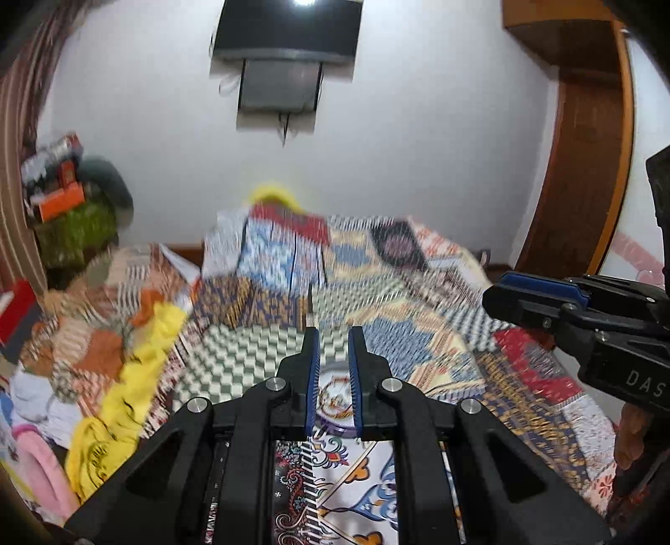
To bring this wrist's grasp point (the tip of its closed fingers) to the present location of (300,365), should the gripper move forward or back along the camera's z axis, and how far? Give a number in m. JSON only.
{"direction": "back", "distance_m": 0.038}

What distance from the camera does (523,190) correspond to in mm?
1642

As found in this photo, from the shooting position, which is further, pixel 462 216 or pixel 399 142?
pixel 462 216

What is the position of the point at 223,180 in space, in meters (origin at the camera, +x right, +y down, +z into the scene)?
(-0.621, -0.493, 1.268)

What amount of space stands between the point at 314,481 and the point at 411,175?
5.151ft

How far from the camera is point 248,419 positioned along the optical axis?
6.2 cm

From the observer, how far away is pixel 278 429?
0.065 metres

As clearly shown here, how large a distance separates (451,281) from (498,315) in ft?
1.995

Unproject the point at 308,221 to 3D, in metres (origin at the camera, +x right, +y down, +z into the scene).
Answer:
(-0.086, -0.153, 0.809)

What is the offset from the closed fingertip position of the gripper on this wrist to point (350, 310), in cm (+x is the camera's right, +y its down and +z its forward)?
(2.9, 4.2, 36.2)

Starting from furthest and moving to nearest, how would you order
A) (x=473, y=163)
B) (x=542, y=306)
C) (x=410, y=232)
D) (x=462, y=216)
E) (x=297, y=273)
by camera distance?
(x=462, y=216) → (x=473, y=163) → (x=410, y=232) → (x=297, y=273) → (x=542, y=306)

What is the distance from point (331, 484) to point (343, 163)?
1.418 m

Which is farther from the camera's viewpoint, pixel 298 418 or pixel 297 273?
pixel 297 273

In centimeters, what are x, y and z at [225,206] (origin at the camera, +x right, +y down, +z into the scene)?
(-63.1, -36.2, 135.0)

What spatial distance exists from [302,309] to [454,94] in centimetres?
157.9

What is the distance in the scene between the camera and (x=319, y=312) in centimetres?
50.1

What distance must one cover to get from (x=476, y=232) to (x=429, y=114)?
0.987 meters

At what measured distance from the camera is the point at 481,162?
57.78 inches

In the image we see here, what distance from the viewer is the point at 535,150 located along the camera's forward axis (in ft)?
4.802

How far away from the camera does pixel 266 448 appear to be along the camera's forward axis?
54 mm

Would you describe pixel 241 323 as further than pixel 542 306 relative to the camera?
Yes

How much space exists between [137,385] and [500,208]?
2.246 m

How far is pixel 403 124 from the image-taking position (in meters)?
1.278

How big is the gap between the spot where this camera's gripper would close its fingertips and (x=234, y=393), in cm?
23.5

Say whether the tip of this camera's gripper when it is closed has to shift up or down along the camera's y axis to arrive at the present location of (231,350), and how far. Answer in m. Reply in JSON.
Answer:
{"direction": "down", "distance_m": 0.082}

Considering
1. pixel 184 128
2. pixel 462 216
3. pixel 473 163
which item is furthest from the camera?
pixel 462 216

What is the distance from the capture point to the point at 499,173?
1532mm
